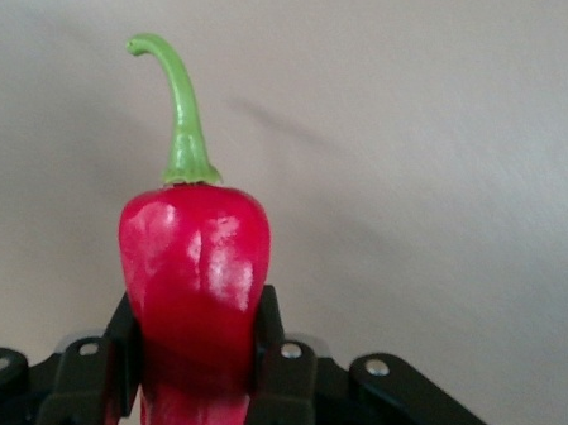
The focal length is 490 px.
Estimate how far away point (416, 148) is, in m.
0.243
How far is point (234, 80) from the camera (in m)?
0.244
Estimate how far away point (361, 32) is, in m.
0.239
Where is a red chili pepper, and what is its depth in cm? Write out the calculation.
Pixel: (195, 273)
Edges: (119, 239), (271, 239)
Apparent size = 271 - 119 = 152 px
Physical size ~ 3.9 cm
Depth = focal length * physical size / apparent size = 490 * 3.9 / 152 = 12.6 cm
